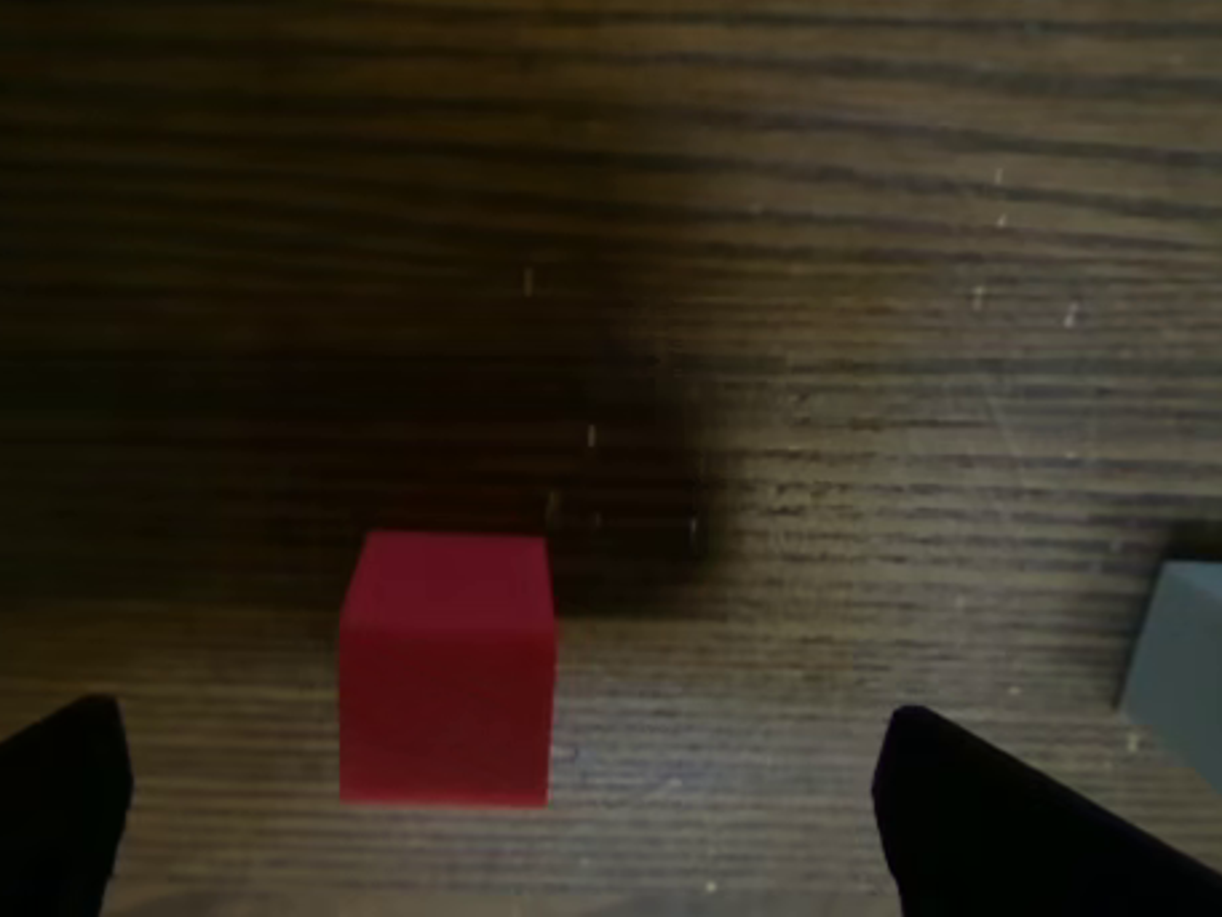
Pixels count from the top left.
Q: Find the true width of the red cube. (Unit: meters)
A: 0.024 m
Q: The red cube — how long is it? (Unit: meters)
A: 0.035 m
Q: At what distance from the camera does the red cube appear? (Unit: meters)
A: 0.097 m
